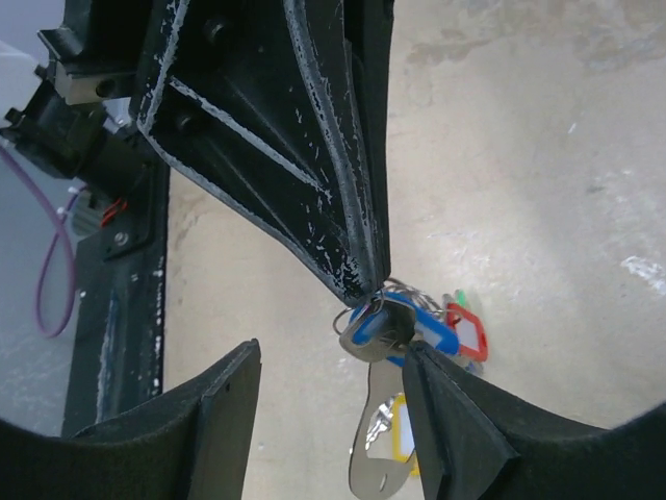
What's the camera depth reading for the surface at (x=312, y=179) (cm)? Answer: 11.9 centimeters
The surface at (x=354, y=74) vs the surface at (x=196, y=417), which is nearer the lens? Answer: the surface at (x=196, y=417)
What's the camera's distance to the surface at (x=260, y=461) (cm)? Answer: 32.2 centimeters
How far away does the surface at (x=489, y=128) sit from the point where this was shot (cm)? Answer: 35.0 centimeters
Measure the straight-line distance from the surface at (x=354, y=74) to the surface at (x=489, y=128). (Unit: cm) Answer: 26.9 centimeters
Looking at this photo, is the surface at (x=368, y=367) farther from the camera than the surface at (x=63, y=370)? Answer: no
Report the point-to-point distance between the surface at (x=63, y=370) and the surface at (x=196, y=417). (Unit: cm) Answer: 44.8 centimeters
